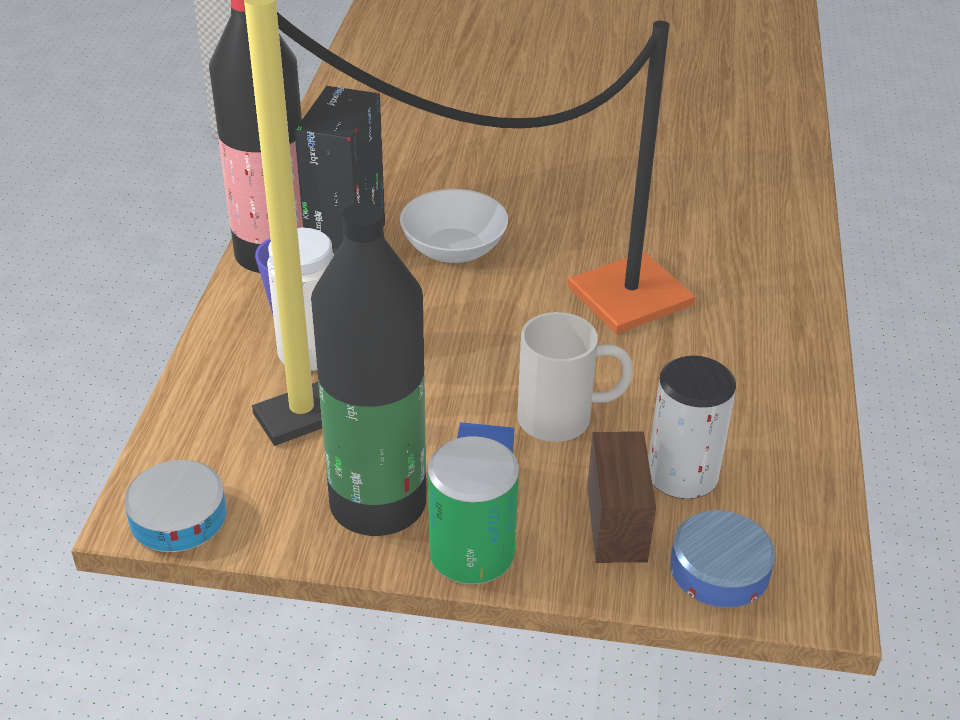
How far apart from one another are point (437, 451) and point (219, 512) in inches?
8.26

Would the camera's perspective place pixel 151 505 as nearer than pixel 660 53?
Yes

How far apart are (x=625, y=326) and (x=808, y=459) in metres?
0.24

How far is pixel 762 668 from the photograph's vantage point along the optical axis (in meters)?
1.94

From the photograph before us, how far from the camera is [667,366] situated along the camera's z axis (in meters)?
1.13

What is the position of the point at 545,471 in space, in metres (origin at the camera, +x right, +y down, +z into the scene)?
(0.061, 0.103, 1.205)

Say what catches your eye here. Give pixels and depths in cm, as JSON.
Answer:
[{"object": "can", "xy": [722, 558], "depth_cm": 108.3}, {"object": "mug", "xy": [562, 382], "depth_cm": 118.6}]

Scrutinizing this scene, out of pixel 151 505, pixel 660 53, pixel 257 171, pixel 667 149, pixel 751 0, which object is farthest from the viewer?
pixel 751 0

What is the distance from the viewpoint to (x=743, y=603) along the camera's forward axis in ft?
3.55

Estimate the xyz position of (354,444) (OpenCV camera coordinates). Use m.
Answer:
(-0.103, 0.070, 1.071)

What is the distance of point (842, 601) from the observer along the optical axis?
1095 millimetres

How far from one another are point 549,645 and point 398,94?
43.78 inches

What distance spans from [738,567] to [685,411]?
0.14 meters

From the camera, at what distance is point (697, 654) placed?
1.96 metres

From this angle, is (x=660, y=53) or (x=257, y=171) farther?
(x=257, y=171)

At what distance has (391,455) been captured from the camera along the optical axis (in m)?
1.08

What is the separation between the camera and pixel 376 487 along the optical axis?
1.10 m

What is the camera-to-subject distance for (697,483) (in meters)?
1.16
